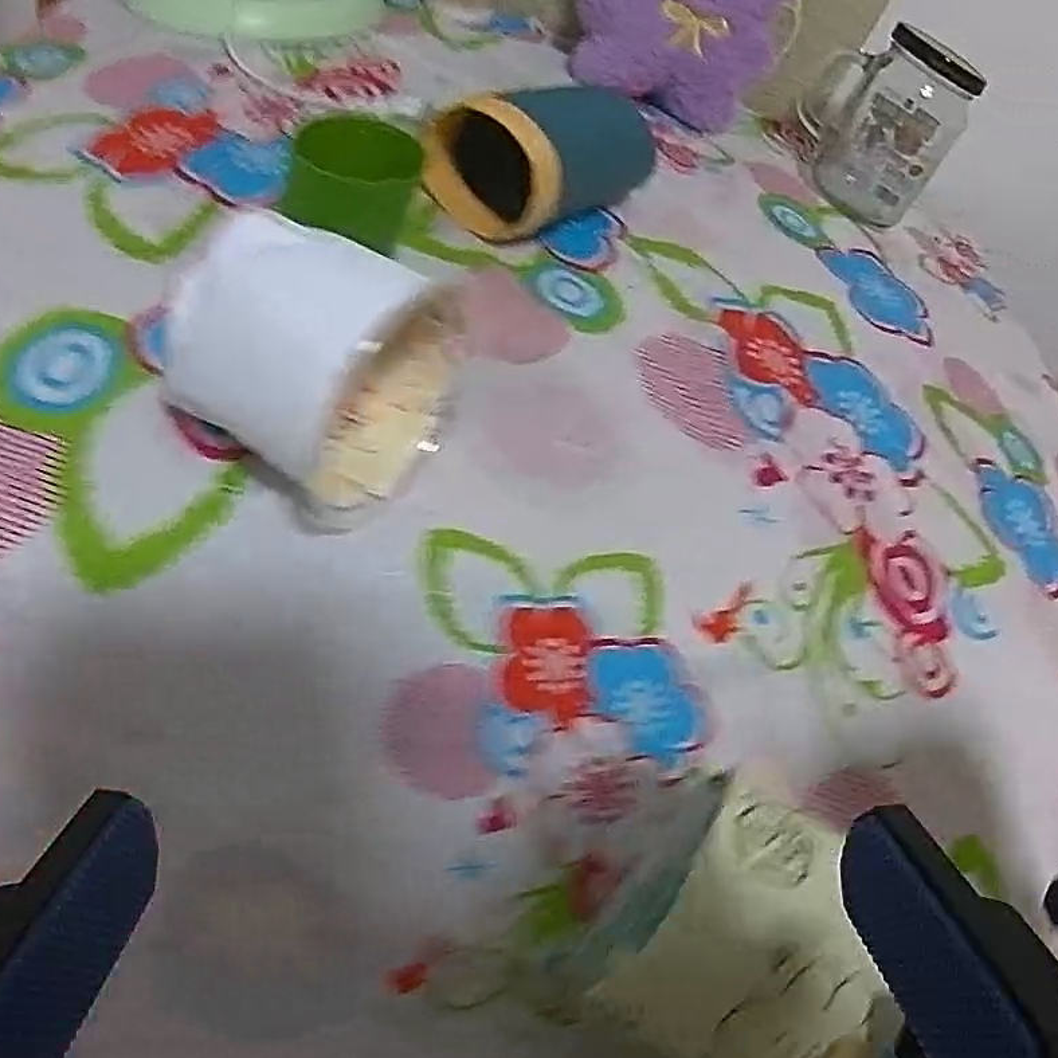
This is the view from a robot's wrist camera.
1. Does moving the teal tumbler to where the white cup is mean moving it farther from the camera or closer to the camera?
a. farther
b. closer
b
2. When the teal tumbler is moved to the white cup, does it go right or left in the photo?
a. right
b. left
b
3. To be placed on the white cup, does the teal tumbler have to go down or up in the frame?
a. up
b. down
b
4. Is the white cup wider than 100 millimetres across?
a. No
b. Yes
a
